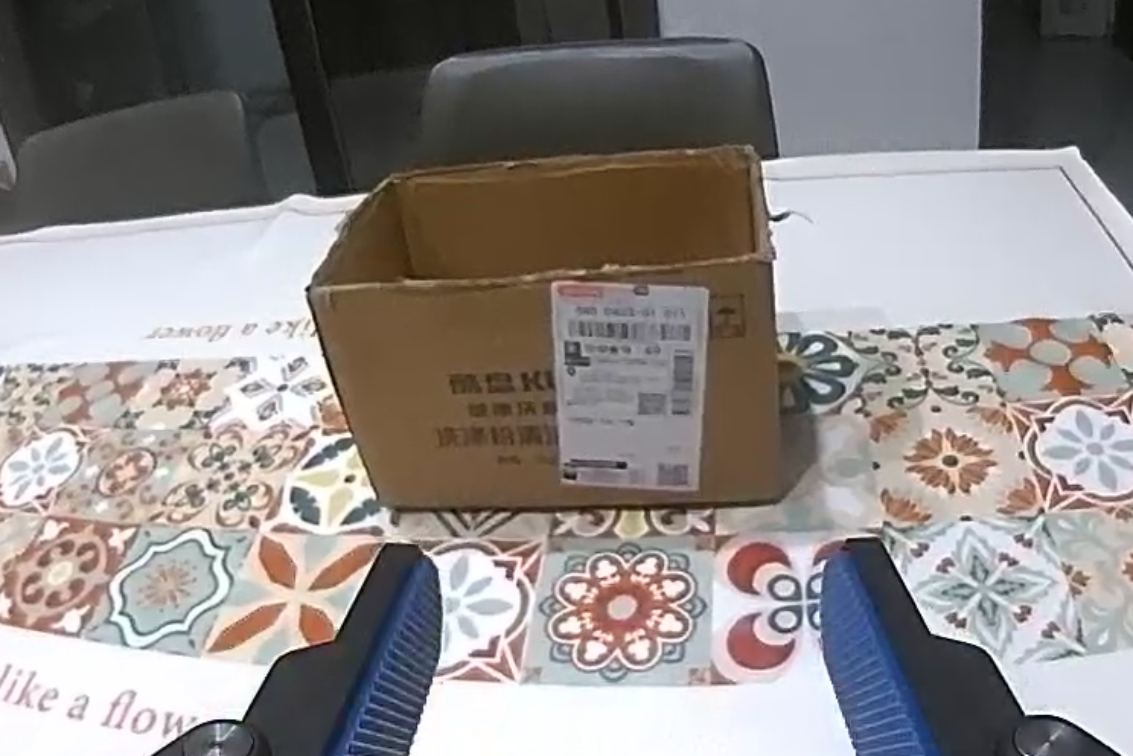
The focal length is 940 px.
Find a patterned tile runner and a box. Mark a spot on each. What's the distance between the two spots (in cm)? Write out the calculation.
Patterned tile runner: pixel (1057, 479), depth ≈ 48.7 cm
Box: pixel (481, 390), depth ≈ 47.3 cm
Difference across the image ≈ 32.1 cm
Depth difference = 48.7 - 47.3 = 1.4 cm
Distance = sqrt(difference across the image^2 + depth difference^2) = sqrt(32.1^2 + 1.4^2) = 32.1 cm
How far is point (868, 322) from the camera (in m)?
0.643
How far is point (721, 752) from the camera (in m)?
0.377
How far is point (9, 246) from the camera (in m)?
0.988
